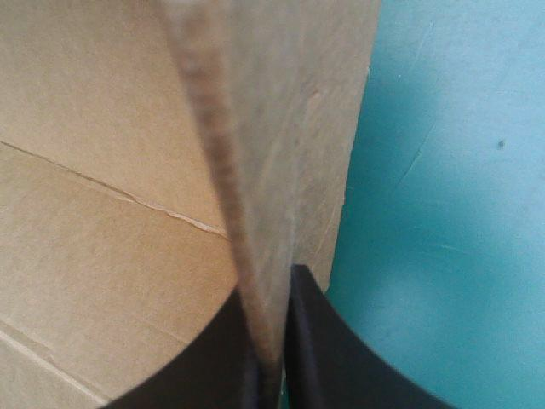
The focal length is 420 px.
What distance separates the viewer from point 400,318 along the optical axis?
21.7 centimetres

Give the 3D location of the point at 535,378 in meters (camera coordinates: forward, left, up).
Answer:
(0.194, -0.121, -0.089)

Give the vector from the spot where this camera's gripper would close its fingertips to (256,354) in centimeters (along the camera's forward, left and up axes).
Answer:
(-4.6, 0.4, 0.2)

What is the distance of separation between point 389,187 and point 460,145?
39mm

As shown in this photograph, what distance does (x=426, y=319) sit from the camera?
21.2cm

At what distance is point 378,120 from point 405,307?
0.097 m

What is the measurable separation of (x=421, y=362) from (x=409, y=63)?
0.151 m

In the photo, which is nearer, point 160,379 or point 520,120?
point 160,379

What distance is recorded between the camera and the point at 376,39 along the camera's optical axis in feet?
0.722

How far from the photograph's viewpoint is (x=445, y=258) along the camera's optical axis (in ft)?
0.684

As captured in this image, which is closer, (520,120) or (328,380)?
(328,380)

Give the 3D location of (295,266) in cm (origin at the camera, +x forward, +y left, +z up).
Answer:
(11.7, -0.7, -2.3)

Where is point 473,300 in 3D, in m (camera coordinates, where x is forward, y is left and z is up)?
(0.204, -0.097, -0.056)

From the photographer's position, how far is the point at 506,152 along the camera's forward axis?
19.6cm

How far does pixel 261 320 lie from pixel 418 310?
0.152 meters

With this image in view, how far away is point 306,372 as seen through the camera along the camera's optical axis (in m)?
0.070

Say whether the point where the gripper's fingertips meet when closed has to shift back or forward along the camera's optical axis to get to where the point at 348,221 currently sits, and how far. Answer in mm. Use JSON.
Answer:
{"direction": "forward", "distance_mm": 104}

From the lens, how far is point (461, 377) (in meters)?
0.207

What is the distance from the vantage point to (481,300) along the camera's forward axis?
0.665ft

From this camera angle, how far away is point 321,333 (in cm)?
8.3

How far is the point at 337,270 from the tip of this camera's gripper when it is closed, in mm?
114

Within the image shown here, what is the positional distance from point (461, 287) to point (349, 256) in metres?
0.055

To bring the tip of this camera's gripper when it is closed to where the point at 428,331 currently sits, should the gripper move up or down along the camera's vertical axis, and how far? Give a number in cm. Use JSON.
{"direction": "down", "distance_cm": 4.1}
